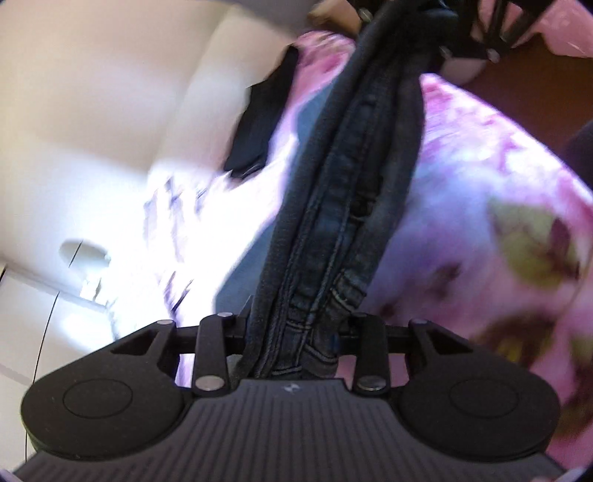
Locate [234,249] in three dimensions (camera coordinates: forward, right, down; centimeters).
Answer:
(53.5, -11.6, 1.8)

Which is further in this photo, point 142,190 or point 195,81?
point 142,190

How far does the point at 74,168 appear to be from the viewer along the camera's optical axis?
975mm

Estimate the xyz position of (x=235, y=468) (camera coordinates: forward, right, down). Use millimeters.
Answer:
(36, -10, 41)

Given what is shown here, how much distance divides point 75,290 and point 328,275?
209.5 centimetres

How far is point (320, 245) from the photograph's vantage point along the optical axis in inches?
4.12

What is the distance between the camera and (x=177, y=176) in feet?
3.603

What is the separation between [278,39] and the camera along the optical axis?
0.796m

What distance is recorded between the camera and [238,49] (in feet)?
2.669

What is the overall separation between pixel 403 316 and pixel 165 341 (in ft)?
0.493

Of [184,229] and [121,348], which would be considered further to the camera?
[184,229]

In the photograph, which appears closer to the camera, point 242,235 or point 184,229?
point 242,235

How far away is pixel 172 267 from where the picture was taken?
2.661 ft

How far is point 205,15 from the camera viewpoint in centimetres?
73.8

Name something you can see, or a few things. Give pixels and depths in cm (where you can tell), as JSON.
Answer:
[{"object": "black garment", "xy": [260, 121], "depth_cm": 59.6}, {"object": "pale cushioned headboard", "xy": [129, 111], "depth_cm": 91.3}, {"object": "pink floral blanket", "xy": [501, 184]}]

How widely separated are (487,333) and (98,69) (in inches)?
52.77

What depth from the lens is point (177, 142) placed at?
1.011m

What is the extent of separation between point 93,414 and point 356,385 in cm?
6.4
